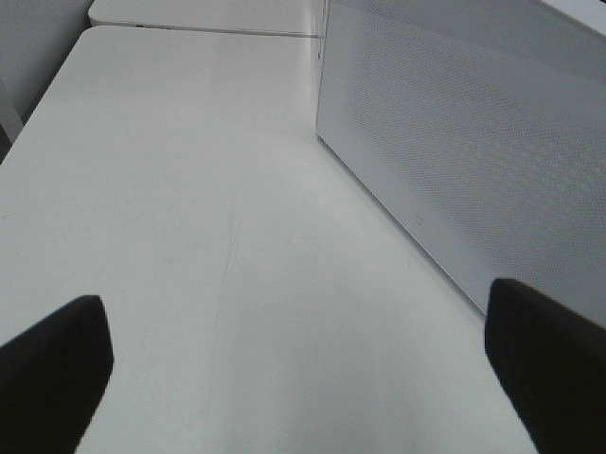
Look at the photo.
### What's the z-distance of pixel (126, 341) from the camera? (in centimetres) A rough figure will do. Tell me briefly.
It's roughly 37 cm from the lens.

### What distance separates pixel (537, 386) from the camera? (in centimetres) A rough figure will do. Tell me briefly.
10 cm from the camera.

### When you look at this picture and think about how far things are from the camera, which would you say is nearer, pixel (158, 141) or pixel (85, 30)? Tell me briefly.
Pixel (158, 141) is the nearer one.

